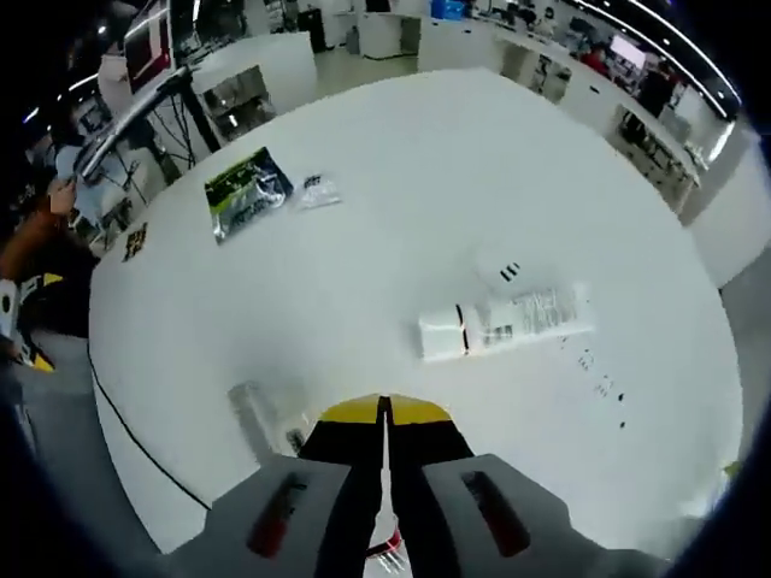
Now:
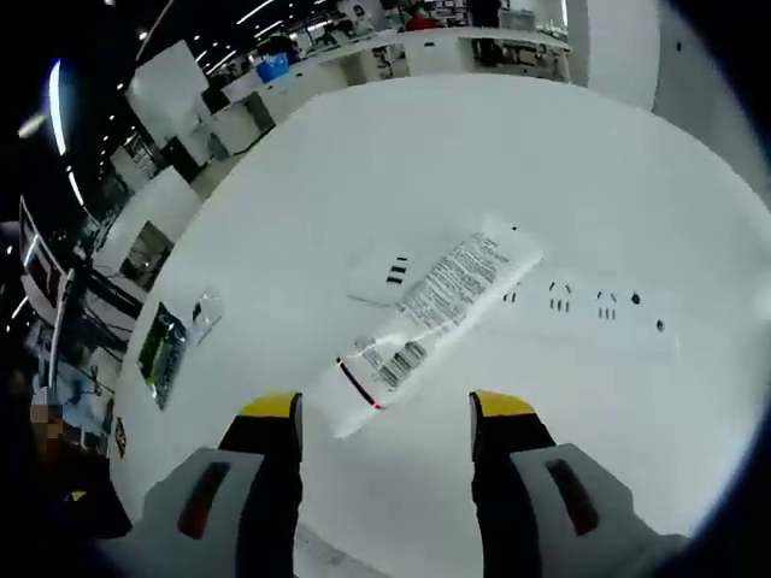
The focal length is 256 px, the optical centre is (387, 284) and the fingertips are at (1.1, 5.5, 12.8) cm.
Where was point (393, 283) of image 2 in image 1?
[503, 277]
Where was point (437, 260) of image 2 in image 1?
[544, 287]
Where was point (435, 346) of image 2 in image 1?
[518, 337]
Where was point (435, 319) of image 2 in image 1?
[529, 322]
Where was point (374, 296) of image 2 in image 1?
[486, 278]
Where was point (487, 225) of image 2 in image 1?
[577, 287]
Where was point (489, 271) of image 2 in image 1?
[566, 317]
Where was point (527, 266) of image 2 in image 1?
[582, 329]
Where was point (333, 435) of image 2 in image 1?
[422, 356]
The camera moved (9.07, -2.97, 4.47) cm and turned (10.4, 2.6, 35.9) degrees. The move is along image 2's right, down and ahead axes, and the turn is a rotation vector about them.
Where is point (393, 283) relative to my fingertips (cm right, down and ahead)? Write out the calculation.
Same point in image 1: (503, 277)
Lens distortion: too large to triangulate
Estimated depth ≈ 19.5 cm
Right of the camera = (x − centre x) × depth ÷ focal length = (393 − 387) × 19.5 ÷ 256 = 0.5 cm
Down from the camera = (y − centre y) × depth ÷ focal length = (283 − 284) × 19.5 ÷ 256 = -0.1 cm
From the fingertips = (right, down, depth) − fingertips = (0.5, -0.1, 19.5) − (1.1, 5.5, 12.8) = (-0.6, -5.6, 6.7) cm
Would the fingertips close on that exact spot? no
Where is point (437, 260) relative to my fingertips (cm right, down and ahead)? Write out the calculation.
Same point in image 1: (544, 287)
Lens distortion: too large to triangulate
Estimated depth ≈ 19.4 cm
Right of the camera = (x − centre x) × depth ÷ focal length = (437 − 387) × 19.4 ÷ 256 = 3.8 cm
Down from the camera = (y − centre y) × depth ÷ focal length = (260 − 284) × 19.4 ÷ 256 = -1.8 cm
From the fingertips = (right, down, depth) − fingertips = (3.8, -1.8, 19.4) − (1.1, 5.5, 12.8) = (2.7, -7.3, 6.6) cm
Would the fingertips close on that exact spot? no
